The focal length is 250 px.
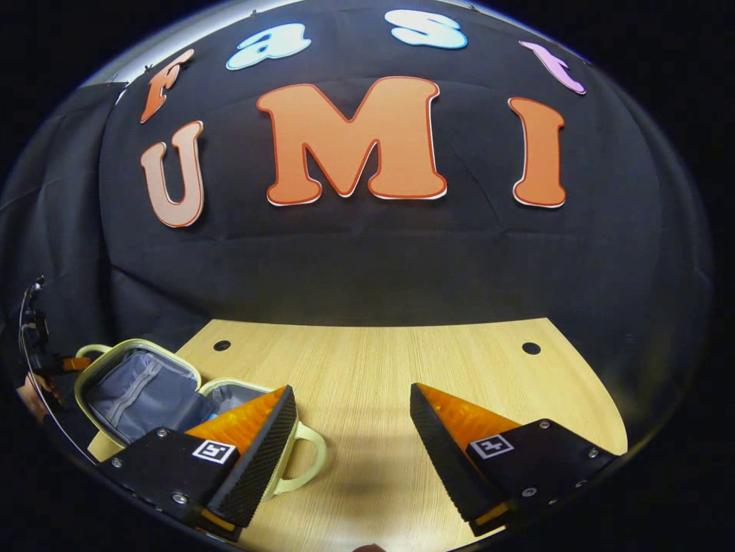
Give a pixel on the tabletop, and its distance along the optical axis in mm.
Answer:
(390, 369), 507 mm

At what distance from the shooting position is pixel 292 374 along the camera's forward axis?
490 mm

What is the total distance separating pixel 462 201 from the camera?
46.2cm

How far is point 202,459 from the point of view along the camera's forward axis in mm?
48

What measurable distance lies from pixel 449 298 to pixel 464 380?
223 mm

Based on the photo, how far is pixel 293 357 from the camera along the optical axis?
0.544 meters

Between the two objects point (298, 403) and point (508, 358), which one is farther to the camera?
point (508, 358)

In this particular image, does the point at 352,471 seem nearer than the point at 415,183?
Yes

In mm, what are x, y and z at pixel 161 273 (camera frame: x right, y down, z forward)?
(-595, -28, 560)

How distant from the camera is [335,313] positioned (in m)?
0.627

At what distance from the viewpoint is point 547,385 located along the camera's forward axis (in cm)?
40.0

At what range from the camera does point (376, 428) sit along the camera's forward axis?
358mm

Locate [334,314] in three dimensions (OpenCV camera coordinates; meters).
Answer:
(-0.083, 0.109, 0.626)

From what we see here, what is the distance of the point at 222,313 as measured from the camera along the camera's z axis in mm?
639

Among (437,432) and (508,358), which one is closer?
(437,432)

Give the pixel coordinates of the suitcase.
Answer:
(140, 388)

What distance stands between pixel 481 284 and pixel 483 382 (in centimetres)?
25.6

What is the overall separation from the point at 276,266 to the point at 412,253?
30.4cm

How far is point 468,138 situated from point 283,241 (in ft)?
1.483
